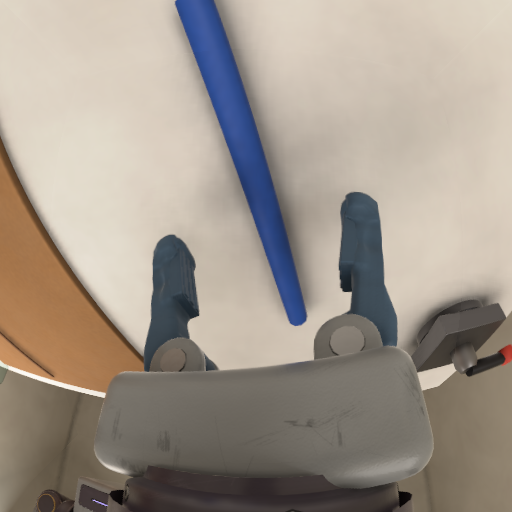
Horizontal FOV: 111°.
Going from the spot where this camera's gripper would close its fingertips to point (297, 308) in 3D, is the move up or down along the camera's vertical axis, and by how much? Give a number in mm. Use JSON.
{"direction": "down", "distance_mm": 50}

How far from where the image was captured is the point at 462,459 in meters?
0.902

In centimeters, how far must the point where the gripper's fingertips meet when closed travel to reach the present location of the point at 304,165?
4.4

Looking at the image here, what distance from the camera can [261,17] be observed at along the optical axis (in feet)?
0.268

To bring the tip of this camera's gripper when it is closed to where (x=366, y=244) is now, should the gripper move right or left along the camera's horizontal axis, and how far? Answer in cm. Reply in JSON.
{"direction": "right", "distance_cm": 3.6}

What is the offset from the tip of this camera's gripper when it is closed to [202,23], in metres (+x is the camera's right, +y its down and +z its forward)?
(-0.024, -0.079, -0.049)

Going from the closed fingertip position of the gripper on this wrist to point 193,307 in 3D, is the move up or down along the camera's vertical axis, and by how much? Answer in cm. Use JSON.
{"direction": "down", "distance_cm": 3.2}

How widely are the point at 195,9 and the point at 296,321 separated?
0.673ft

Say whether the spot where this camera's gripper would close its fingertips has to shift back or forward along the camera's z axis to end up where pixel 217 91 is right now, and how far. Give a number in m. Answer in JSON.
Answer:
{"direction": "back", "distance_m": 0.029}

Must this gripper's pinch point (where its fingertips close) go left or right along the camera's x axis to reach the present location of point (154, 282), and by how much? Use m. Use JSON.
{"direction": "left", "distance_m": 0.046}

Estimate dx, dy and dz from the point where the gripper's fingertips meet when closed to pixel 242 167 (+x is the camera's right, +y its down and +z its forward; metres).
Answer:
(-0.009, -0.030, -0.004)

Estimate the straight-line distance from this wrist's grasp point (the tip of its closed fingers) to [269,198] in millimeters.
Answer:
20

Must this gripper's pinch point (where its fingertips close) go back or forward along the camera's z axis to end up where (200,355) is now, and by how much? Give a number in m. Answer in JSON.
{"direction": "back", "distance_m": 0.050}

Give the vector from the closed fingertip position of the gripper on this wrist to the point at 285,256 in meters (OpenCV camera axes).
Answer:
(0.015, 0.012, 0.034)

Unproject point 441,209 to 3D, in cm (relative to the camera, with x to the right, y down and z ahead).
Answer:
(12.4, -3.1, 14.5)

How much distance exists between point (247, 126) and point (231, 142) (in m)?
0.010

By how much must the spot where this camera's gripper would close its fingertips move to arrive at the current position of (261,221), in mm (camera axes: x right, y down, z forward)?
(0, -6, 16)

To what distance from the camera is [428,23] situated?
7.2 centimetres

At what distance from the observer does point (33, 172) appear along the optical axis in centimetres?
12.8
